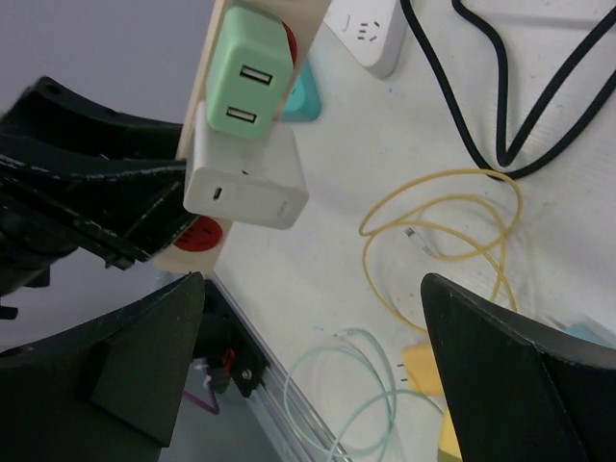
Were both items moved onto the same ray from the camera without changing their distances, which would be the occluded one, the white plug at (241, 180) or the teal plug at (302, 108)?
the teal plug

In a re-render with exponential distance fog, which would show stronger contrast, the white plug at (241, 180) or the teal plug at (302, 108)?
the white plug

